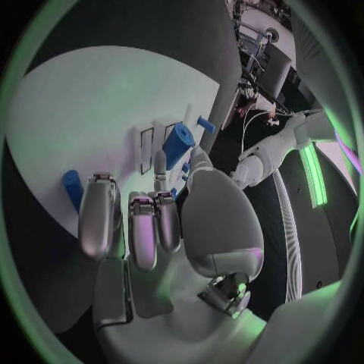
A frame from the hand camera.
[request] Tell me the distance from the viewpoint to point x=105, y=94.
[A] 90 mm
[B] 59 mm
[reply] B
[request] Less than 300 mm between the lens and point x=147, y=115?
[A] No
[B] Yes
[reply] B
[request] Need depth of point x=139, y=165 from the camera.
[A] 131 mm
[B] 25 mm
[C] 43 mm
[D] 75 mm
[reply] A
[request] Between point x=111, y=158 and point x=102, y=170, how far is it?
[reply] 13 mm
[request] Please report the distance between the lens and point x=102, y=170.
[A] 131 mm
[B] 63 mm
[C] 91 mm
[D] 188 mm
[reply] C
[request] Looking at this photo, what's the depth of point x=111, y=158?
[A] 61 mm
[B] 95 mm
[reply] B
